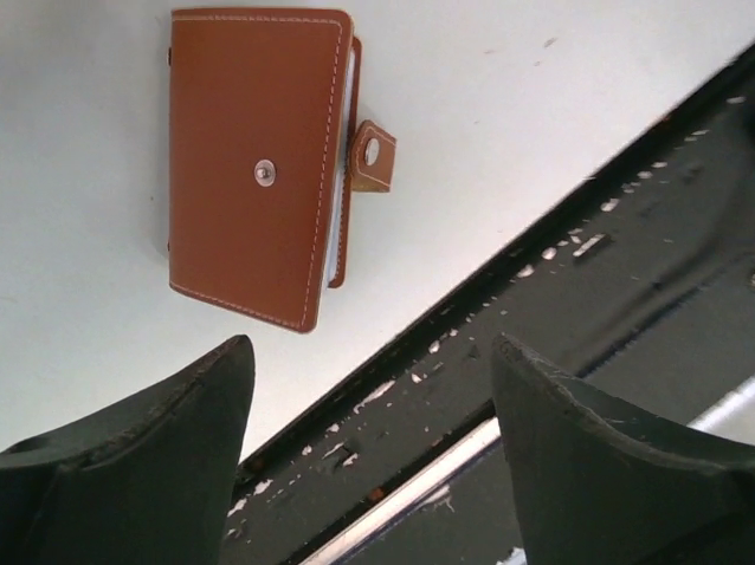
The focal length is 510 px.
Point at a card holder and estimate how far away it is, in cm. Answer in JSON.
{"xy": [275, 156], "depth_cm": 16.9}
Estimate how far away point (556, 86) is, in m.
0.211
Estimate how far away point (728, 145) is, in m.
0.218
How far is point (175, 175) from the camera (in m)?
0.191
